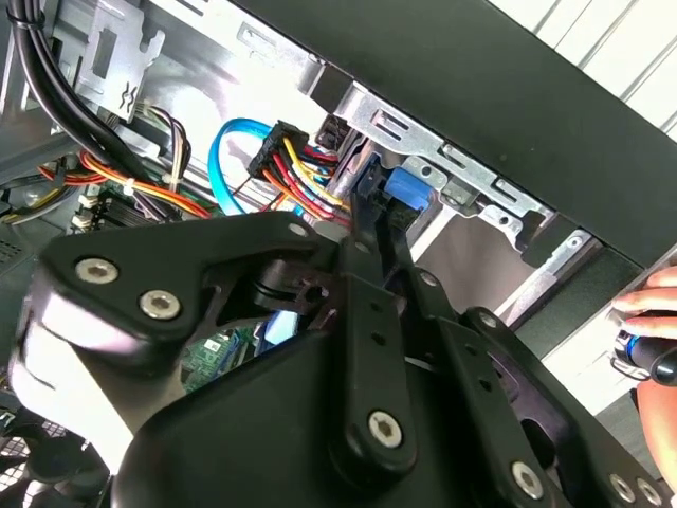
The 3D distance between the surface at x=142, y=407 and the surface at x=29, y=418 comes to 368 mm.
The distance from the surface at x=504, y=469 to the surface at x=551, y=186 is 97 mm.
Relative to the camera, the surface at x=551, y=186 sits at a depth of 133 mm.
In camera coordinates, the surface at x=43, y=437 has a depth of 336 mm.
In the real scene, the surface at x=184, y=250 and the surface at x=106, y=305 are separated by 22 mm, point to point.
For the surface at x=184, y=250 versus the surface at x=29, y=418, closer to the camera is the surface at x=184, y=250.
In this image, the depth of the surface at x=142, y=407 is roughly 66 mm.
